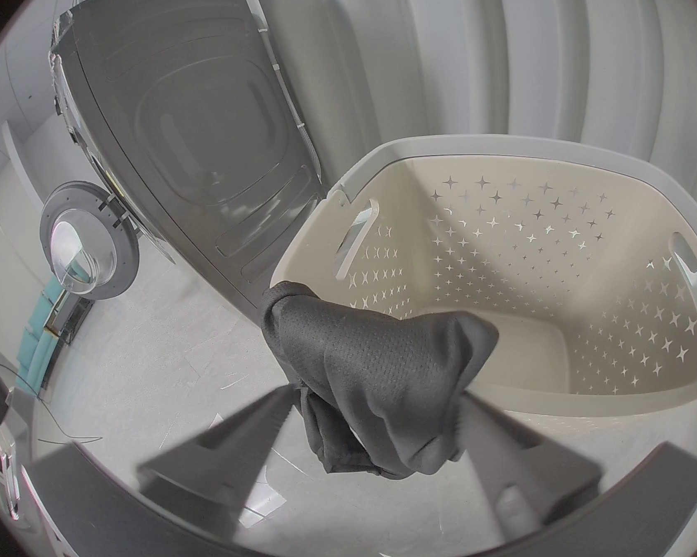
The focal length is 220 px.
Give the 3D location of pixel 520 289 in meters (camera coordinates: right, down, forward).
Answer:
(0.307, 0.022, 0.317)

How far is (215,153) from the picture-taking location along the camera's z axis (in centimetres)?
32.3

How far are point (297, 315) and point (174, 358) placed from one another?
0.846m

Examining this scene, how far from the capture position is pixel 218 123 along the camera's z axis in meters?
0.306

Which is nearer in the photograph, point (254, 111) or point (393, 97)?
point (254, 111)

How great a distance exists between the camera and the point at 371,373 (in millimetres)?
79

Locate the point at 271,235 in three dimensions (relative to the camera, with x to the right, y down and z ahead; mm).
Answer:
(-176, -98, 475)

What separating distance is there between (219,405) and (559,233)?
0.777 metres

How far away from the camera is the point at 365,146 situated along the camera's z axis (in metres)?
0.558

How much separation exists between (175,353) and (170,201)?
63.1 centimetres

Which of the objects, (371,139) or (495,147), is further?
(371,139)

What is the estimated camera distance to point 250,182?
0.400m

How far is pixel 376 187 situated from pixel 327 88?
47.7 cm

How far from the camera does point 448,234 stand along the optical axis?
0.307m

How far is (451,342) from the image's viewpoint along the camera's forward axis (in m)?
0.078

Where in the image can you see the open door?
(91,239)

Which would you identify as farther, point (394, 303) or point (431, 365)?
point (394, 303)

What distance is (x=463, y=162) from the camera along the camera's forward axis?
0.216m
